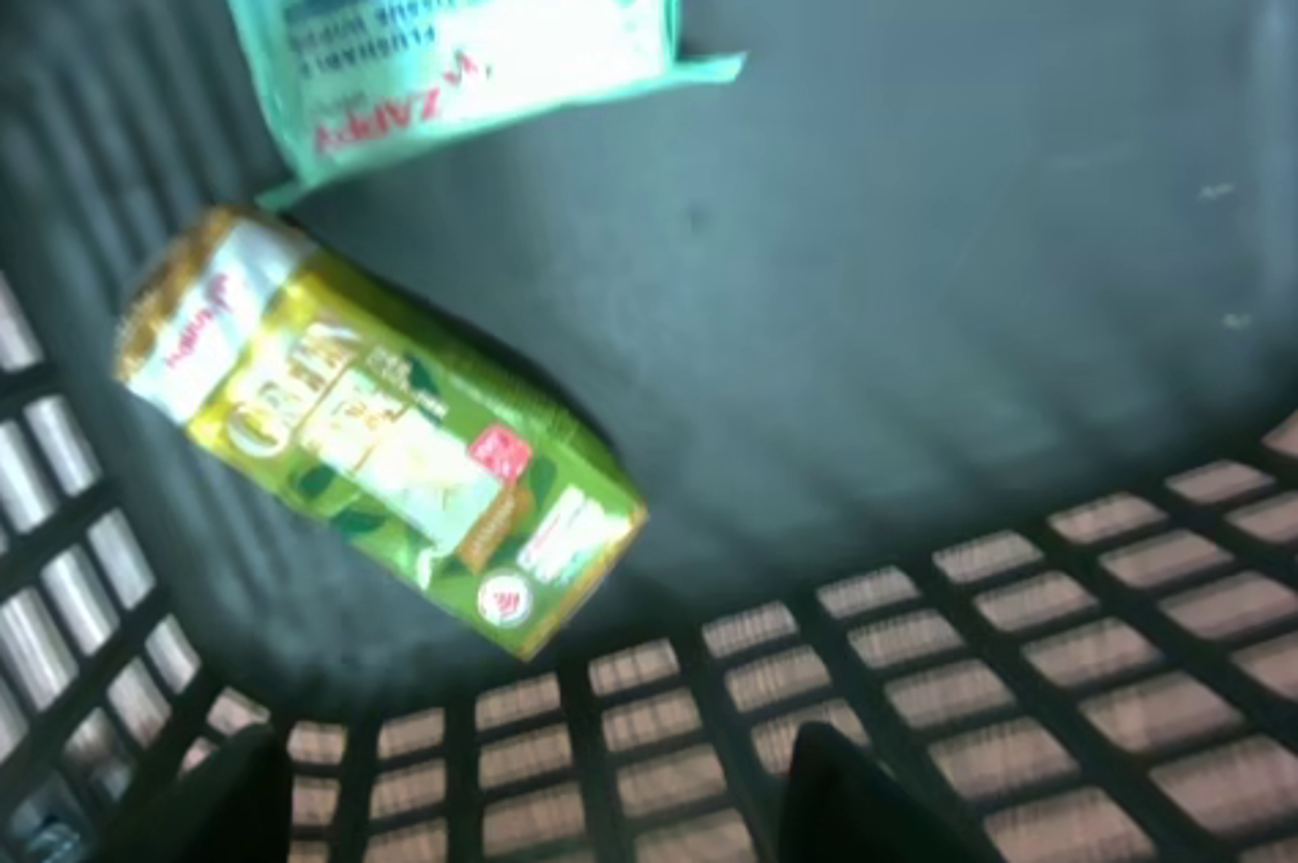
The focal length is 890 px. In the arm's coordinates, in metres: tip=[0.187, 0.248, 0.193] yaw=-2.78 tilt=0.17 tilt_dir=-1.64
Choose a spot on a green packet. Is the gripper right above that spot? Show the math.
Green packet: pixel (312, 378)
Going straight down, the gripper lands at: (477, 426)
Gap right in the picture ≈ -0.042 m
Gap up in the picture ≈ 0.014 m
Picture right, in the arm's axes = (cos(yaw), sin(yaw)) = (cos(-2.78), sin(-2.78)) = (-0.935, -0.354)
Picture up, in the arm's axes = (-sin(yaw), cos(yaw)) = (0.354, -0.935)
Move = gap right × picture right + gap up × picture up = -0.042 × (-0.935, -0.354) + 0.014 × (0.354, -0.935) = (0.044, 0.002) m
New position = tip + move = (0.187, 0.248) + (0.044, 0.002) = (0.231, 0.250) m
Length of the move = √(0.044² + 0.002²) = 0.044 m
Lined up (within 0.02 m)? 0.044 ≥ 0.02, so no
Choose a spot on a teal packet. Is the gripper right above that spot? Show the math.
Teal packet: pixel (411, 55)
Going straight down, the gripper lands at: (477, 426)
Gap right in the picture ≈ -0.015 m
Gap up in the picture ≈ 0.089 m
Picture right, in the arm's axes = (cos(yaw), sin(yaw)) = (cos(-2.78), sin(-2.78)) = (-0.935, -0.354)
Picture up, in the arm's axes = (-sin(yaw), cos(yaw)) = (0.354, -0.935)
Move = gap right × picture right + gap up × picture up = -0.015 × (-0.935, -0.354) + 0.089 × (0.354, -0.935) = (0.046, -0.078) m
New position = tip + move = (0.187, 0.248) + (0.046, -0.078) = (0.233, 0.170) m
Length of the move = √(0.046² + (-0.078)²) = 0.091 m
Lined up (within 0.02 m)? 0.091 ≥ 0.02, so no
